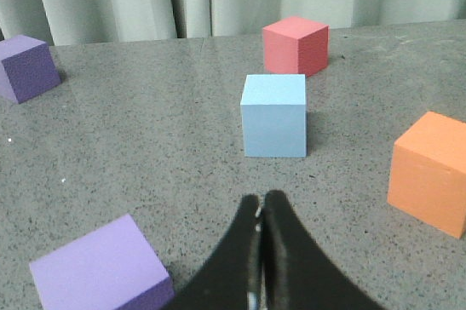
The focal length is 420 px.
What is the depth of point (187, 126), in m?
0.463
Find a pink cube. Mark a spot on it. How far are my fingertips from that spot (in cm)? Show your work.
Where the fingertips would meet: at (271, 225), depth: about 11.7 cm
Pink cube: at (294, 41), depth: about 51.2 cm
Forward = object depth - fingertip depth = 51.2 - 11.7 = 39.5 cm
Right of the fingertips: about 3.8 cm
Down from the fingertips: about -11.6 cm
Total distance = sqrt(forward^2 + right^2 + down^2) = sqrt(39.5^2 + 3.8^2 + (-11.6)^2) = 41.3 cm
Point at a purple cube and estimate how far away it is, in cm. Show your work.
Pixel: (23, 71)
Edges: (9, 39), (31, 97)
Span in the image = sqrt((31 - 9)^2 + (97 - 39)^2) = 62 px
Actual span: about 7.9 cm
Depth = focal length * actual span / span in the image = 420 * 7.9 / 62 = 53.5 cm
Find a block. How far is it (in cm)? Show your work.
Pixel: (444, 157)
Edges: (422, 221), (457, 121)
Span in the image = sqrt((457 - 422)^2 + (221 - 121)^2) = 106 px
Actual span: about 8.3 cm
Depth = focal length * actual span / span in the image = 420 * 8.3 / 106 = 32.9 cm
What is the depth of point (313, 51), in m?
0.536
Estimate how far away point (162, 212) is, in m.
0.353
